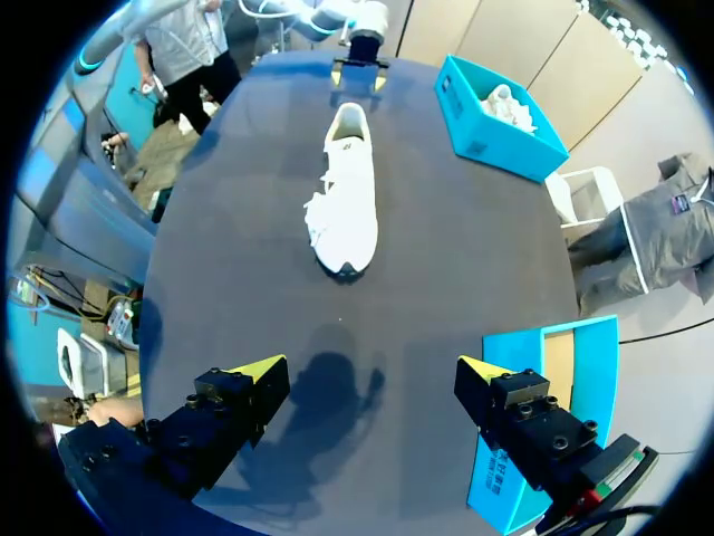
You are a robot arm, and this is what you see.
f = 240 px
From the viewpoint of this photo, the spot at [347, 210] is 31.5 centimetres away.
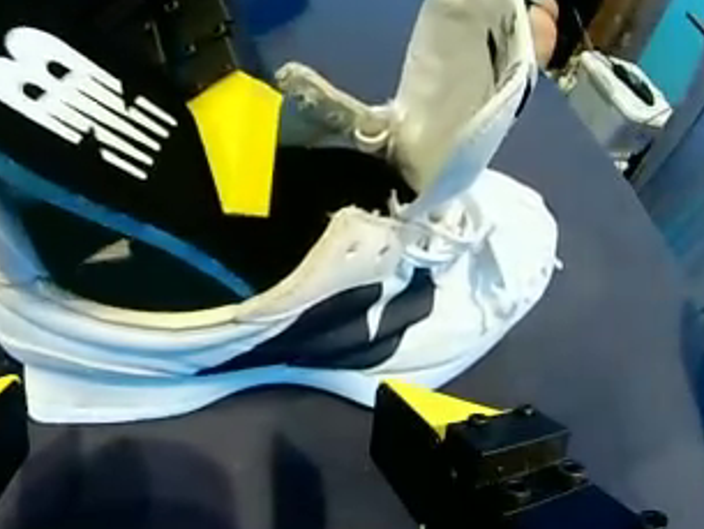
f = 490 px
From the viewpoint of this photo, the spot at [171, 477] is 18.2 centimetres away.
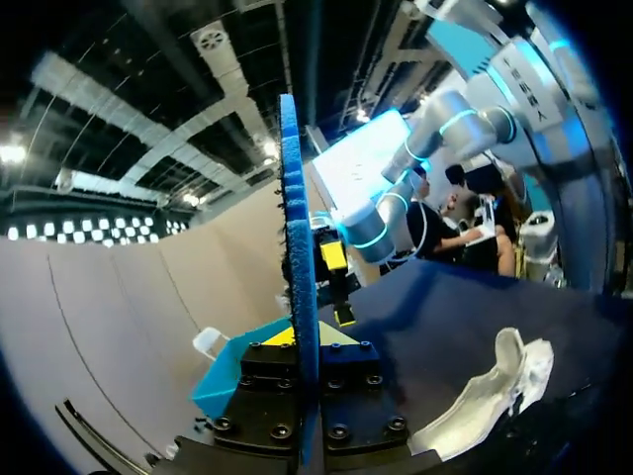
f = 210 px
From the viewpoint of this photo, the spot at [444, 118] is 34.9 centimetres away.
